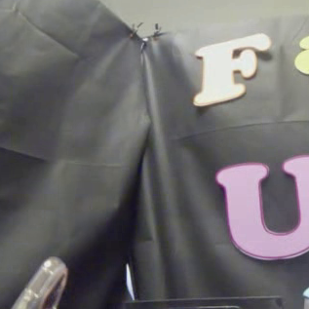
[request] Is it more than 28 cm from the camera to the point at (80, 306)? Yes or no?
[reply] Yes.
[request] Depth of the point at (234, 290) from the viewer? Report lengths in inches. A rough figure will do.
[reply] 28
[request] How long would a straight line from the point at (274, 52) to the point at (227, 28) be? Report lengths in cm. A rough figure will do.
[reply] 25
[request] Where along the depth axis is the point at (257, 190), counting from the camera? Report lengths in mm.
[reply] 774
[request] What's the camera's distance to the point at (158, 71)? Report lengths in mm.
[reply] 1115
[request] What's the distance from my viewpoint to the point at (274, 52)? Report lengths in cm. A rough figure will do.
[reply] 97
